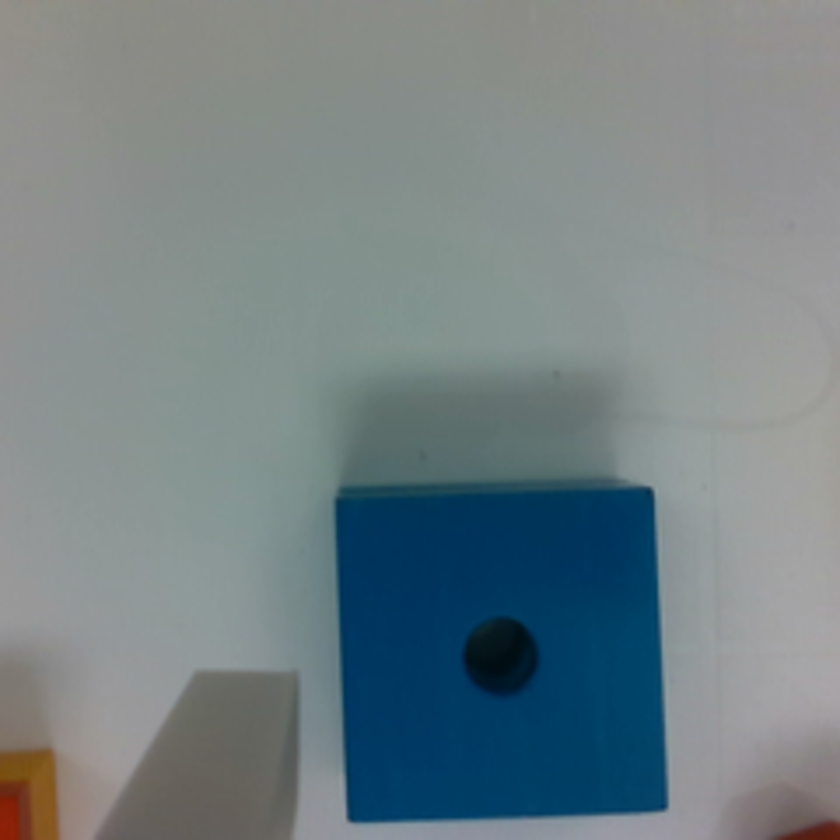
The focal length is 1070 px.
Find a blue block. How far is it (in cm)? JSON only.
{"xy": [530, 715], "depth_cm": 23.2}
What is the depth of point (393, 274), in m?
0.258
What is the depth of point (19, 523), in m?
0.259
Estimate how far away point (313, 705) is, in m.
0.261
